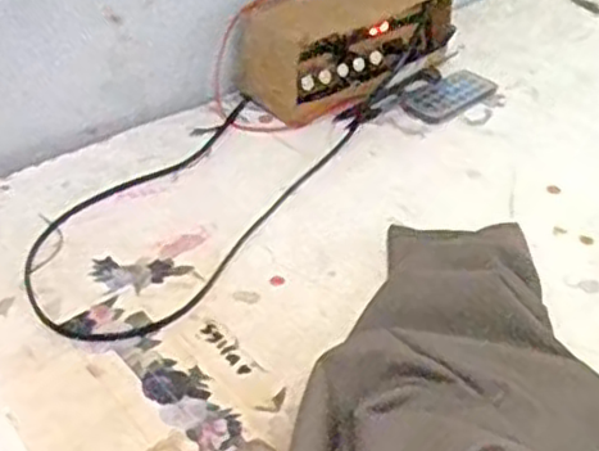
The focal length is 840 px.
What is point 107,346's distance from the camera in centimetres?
48.5

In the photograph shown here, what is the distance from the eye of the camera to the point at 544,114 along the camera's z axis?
2.225 ft

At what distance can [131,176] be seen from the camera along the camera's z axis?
0.60m

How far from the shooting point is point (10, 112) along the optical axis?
61.0 centimetres

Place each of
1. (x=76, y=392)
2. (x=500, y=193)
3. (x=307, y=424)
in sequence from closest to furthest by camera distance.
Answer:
(x=307, y=424) → (x=76, y=392) → (x=500, y=193)

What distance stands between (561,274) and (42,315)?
31.8 cm

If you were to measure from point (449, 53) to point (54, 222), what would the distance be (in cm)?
37.7

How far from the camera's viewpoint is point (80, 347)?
487 millimetres

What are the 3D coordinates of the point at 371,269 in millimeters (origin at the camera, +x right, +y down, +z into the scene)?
(46, 28, 533)

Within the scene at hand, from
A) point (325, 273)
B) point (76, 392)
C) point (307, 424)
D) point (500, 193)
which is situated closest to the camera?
point (307, 424)

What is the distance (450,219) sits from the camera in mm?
575

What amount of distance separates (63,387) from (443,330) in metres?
0.21

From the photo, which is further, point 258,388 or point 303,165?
point 303,165

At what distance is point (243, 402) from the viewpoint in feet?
1.49

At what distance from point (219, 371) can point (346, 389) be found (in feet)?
0.28

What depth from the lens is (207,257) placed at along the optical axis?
54.2cm

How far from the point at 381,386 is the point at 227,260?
0.508ft

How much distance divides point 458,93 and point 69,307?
0.36 meters

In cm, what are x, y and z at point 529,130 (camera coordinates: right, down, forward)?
(18.2, -7.5, 65.9)

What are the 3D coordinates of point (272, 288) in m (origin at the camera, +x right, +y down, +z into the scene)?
(-0.017, 0.039, 0.525)

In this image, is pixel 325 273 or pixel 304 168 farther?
pixel 304 168

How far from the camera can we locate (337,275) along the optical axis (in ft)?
1.74

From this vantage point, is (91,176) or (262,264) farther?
(91,176)
